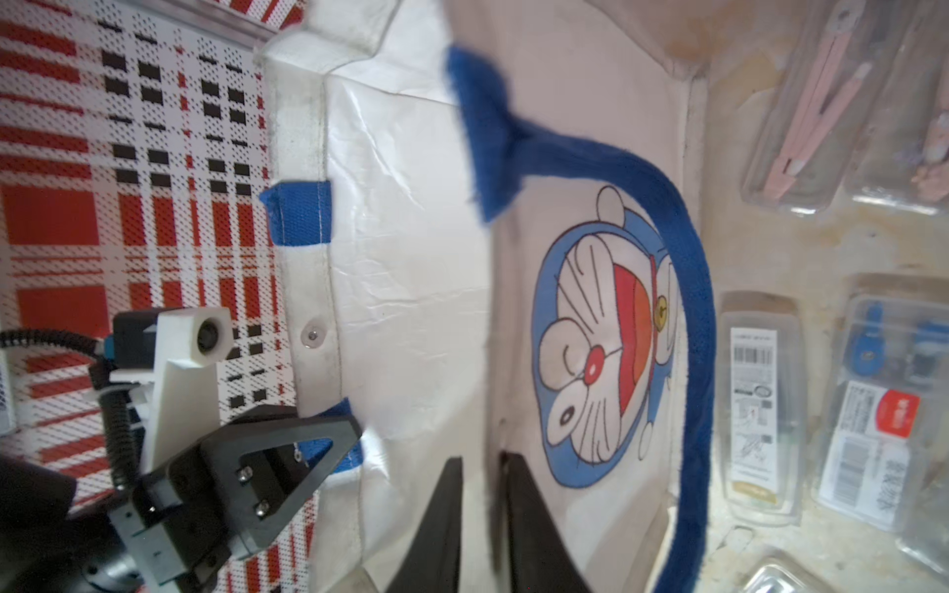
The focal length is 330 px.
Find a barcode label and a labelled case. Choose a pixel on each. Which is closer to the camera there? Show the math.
Barcode label: pixel (855, 455), depth ≈ 20.6 cm
Labelled case: pixel (762, 375), depth ≈ 23.2 cm
Comparison: 20.6 < 23.2
Closer: barcode label
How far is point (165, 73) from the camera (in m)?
0.477
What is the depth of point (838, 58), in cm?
20.0
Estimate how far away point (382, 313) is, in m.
0.234
